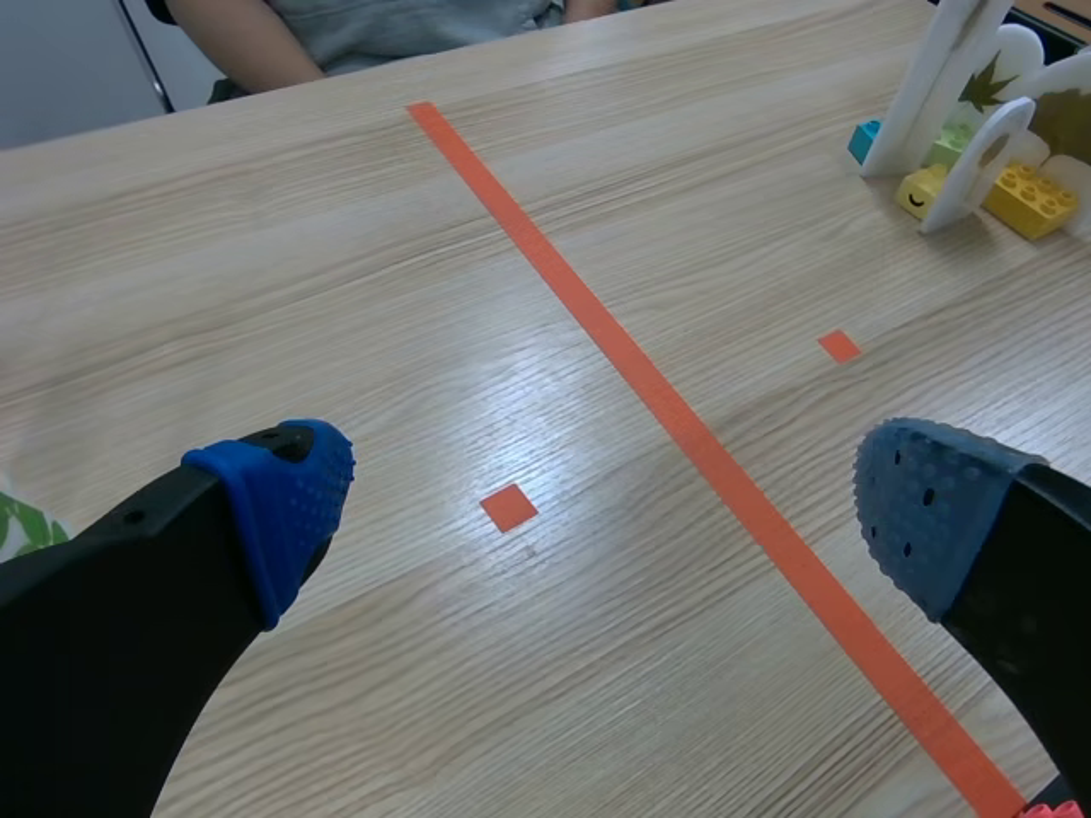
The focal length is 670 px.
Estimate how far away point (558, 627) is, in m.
0.280
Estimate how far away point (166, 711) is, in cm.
7.6
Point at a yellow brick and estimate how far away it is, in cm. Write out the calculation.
Location: (1032, 195)
Edges: (1012, 229), (1045, 179)
Size in pixels = sqrt((1045 - 1012)^2 + (229 - 179)^2) = 60 px
True size ≈ 3.7 cm
Distance from the camera = focal length * true size / size in pixels = 670 * 3.7 / 60 = 41.3 cm
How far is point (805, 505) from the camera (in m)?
0.320
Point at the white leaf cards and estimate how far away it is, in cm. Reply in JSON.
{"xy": [955, 70], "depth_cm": 41.8}
